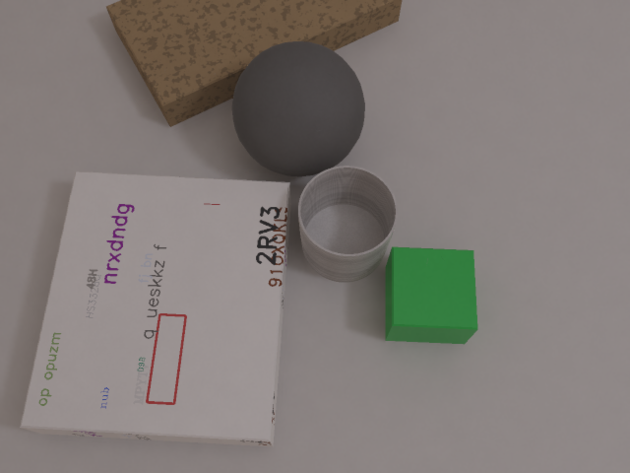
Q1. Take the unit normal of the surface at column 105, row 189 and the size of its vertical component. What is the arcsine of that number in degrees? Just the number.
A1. 90

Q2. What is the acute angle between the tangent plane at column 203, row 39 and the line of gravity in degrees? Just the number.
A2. 90

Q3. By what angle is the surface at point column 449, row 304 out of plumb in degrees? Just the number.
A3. 90

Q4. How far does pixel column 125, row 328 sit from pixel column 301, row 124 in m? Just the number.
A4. 0.12

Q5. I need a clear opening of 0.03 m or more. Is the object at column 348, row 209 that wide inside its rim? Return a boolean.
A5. True

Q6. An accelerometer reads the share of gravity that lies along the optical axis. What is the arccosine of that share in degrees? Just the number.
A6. 22

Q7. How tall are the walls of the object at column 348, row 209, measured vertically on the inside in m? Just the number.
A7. 0.04

